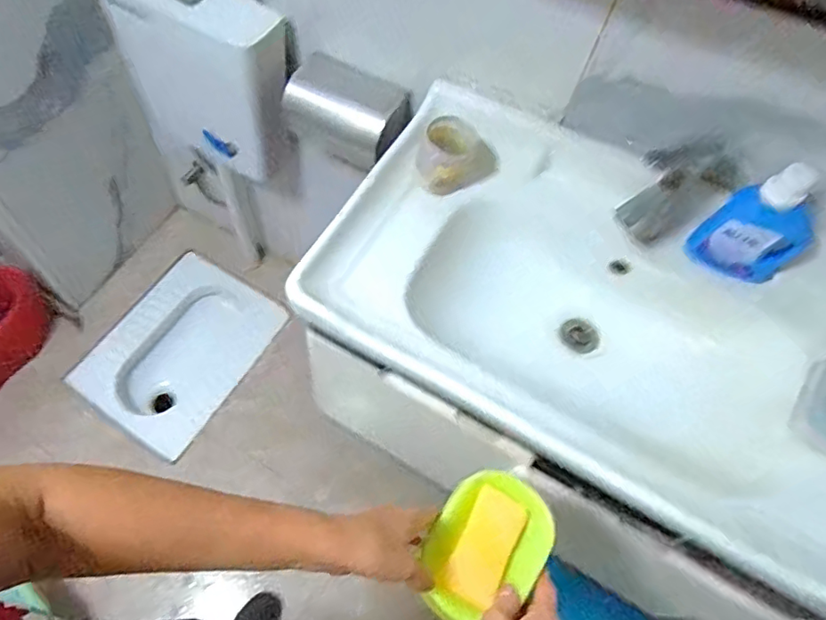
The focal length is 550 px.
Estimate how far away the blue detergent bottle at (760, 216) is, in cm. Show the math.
Opposite edges: (698, 263), (816, 170)
True size ≈ 20.4 cm
Apparent size = sqrt((816 - 698)^2 + (263 - 170)^2) = 150 px
Depth = focal length * true size / apparent size = 550 * 20.4 / 150 = 74.8 cm
